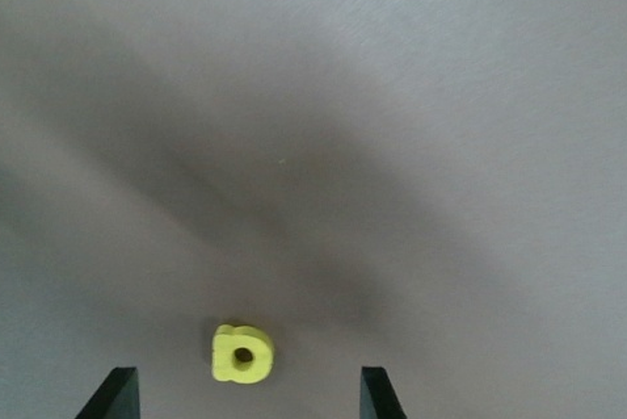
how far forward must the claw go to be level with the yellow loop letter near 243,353 It's 56 millimetres.
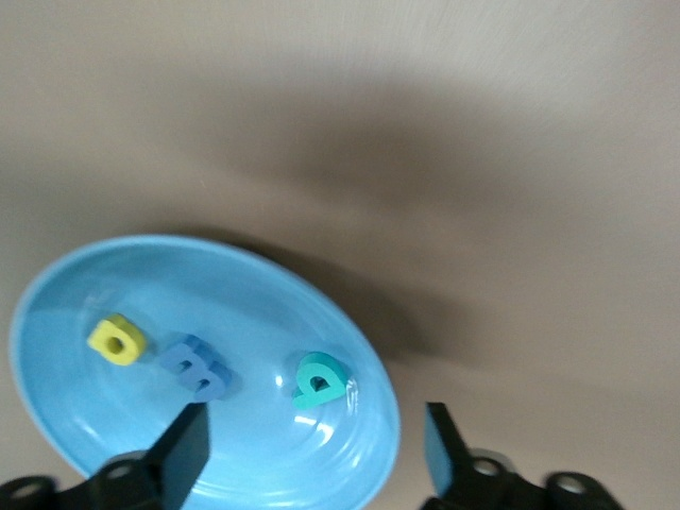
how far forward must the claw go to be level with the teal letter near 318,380 It's 49 millimetres.
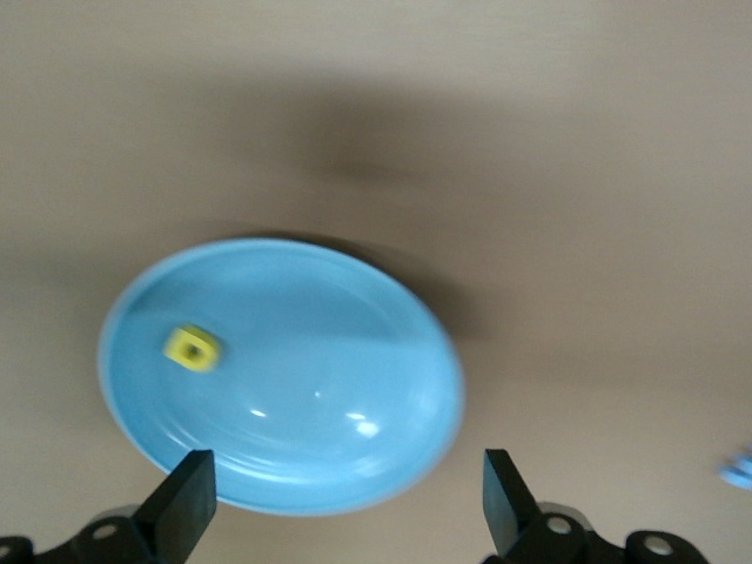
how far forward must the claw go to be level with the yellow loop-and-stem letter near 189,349 It's 98 millimetres.
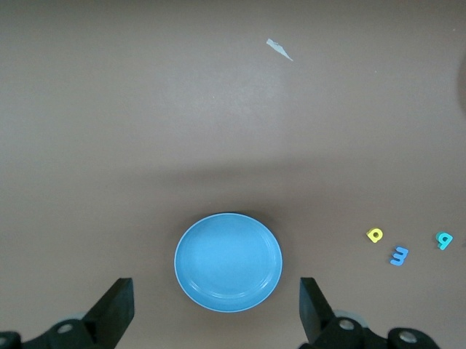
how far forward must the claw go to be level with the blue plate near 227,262 It's 362 millimetres.
